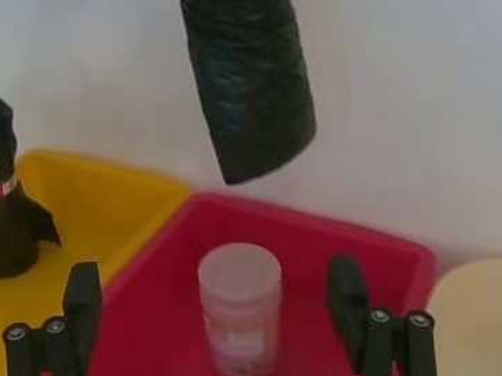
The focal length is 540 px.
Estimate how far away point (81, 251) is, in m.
0.478
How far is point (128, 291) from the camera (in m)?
0.348
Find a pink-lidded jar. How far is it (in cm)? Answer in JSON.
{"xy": [239, 274], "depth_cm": 32.3}
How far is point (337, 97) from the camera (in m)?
0.347
